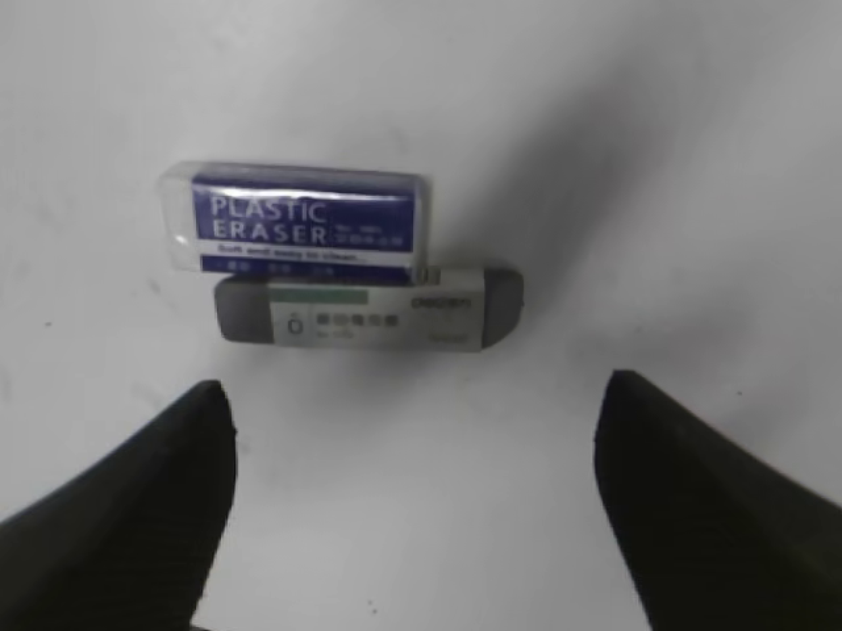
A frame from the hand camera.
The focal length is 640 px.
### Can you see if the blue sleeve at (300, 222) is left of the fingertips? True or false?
true

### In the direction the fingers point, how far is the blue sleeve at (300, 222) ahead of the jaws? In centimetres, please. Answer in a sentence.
Only counting the approach direction, the blue sleeve at (300, 222) is forward of the fingertip plane by 2.2 cm.

